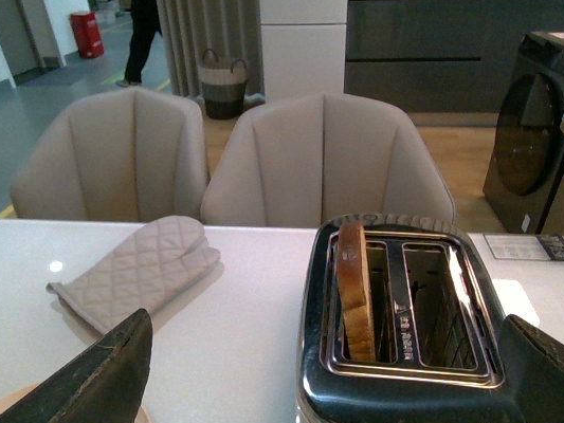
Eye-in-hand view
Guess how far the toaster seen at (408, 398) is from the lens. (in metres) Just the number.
0.252

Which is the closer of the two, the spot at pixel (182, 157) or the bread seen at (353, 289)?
bread seen at (353, 289)

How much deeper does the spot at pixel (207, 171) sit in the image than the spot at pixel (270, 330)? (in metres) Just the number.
0.336

